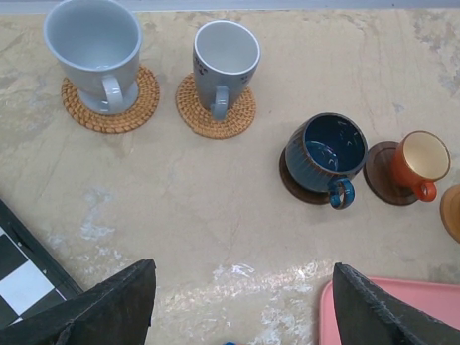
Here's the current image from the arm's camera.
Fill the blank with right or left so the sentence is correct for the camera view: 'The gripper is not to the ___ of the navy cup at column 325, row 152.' right
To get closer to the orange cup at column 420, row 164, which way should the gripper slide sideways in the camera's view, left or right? right
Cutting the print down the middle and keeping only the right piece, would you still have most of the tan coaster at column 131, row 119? no
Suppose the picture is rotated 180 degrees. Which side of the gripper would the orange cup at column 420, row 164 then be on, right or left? left
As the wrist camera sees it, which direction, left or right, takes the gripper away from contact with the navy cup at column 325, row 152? left
